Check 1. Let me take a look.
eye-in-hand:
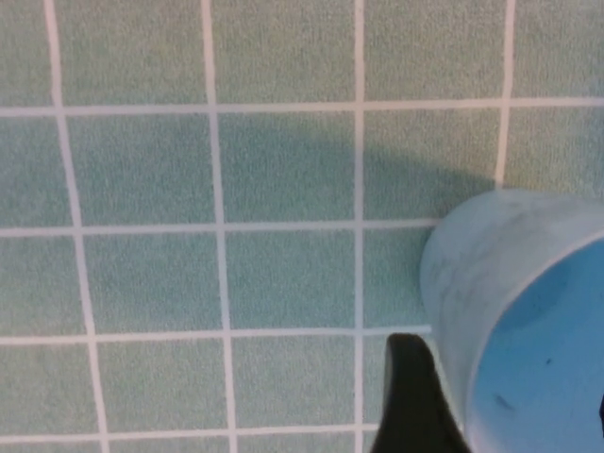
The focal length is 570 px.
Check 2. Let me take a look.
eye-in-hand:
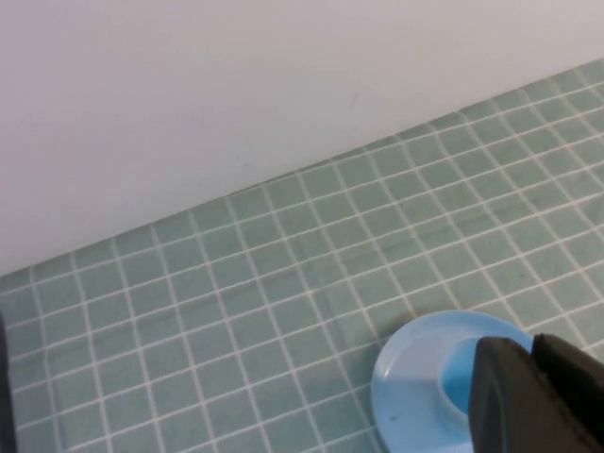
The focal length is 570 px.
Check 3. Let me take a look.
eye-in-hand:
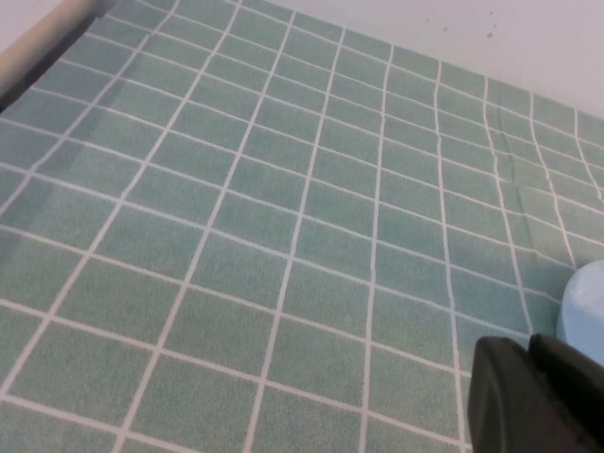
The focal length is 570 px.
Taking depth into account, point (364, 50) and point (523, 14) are 149 mm apart.
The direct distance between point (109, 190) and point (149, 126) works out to 64 mm.
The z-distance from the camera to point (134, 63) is 388 mm.
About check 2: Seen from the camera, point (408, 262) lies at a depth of 632 mm.
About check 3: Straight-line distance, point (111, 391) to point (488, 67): 492 mm.
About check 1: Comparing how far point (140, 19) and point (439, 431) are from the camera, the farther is point (140, 19).
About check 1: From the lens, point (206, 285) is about 201 mm away.
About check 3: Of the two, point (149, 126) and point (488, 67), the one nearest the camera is point (149, 126).
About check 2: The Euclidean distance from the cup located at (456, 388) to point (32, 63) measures 459 mm.
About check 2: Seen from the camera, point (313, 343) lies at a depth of 584 mm.
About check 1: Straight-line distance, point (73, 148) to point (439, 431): 154 mm.
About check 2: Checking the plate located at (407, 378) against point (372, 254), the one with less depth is the plate located at (407, 378).
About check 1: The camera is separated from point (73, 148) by 189 mm.
